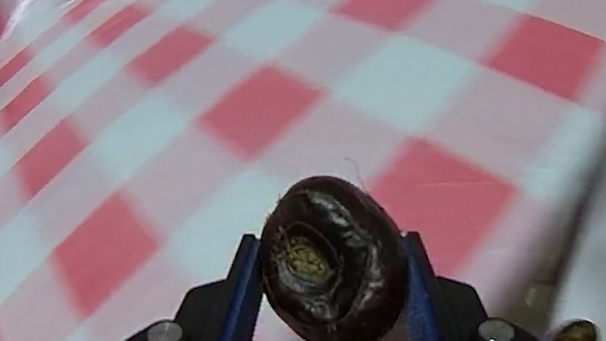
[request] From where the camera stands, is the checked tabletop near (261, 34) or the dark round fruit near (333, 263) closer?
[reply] Looks like the dark round fruit.
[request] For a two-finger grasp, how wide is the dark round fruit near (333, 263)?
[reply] Roughly 4.1 cm.
